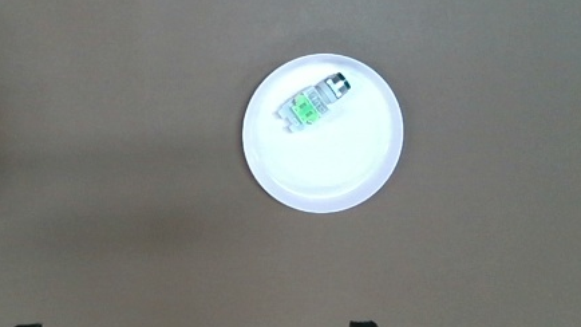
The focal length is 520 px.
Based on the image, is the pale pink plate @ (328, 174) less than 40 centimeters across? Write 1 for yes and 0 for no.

1

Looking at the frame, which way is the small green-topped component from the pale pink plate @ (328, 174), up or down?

up

